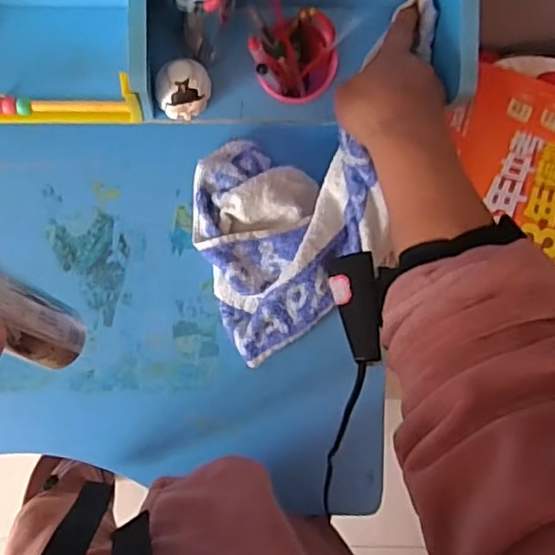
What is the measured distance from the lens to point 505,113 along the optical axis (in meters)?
0.694

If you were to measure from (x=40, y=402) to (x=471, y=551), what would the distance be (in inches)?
19.68

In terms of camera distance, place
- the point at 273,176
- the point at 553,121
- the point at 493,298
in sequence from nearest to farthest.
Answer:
1. the point at 493,298
2. the point at 273,176
3. the point at 553,121

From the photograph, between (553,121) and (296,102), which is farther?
(553,121)

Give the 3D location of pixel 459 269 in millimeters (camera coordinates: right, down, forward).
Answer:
(94, -5, 347)

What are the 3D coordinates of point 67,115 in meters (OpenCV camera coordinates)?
(-0.177, -0.137, 0.487)

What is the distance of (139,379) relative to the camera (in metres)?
0.656

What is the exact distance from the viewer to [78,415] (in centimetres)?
65.0

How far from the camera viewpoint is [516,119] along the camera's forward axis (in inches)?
27.50

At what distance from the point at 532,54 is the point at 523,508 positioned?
1.956ft

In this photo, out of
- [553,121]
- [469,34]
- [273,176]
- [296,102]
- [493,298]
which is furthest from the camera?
[553,121]

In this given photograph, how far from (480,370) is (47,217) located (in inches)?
18.75

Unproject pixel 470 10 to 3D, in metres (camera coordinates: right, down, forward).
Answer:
(0.134, -0.193, 0.461)

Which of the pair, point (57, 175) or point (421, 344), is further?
point (57, 175)

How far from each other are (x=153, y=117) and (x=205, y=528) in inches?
13.11

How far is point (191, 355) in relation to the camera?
66.0 cm

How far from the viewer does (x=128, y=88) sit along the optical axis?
16.69 inches

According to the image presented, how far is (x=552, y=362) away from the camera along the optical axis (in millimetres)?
318

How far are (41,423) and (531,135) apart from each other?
24.22 inches

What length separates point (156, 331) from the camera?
65.5 centimetres

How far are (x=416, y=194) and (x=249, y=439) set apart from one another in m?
0.366

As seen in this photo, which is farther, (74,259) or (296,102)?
(74,259)

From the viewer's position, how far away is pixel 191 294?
65.5 cm
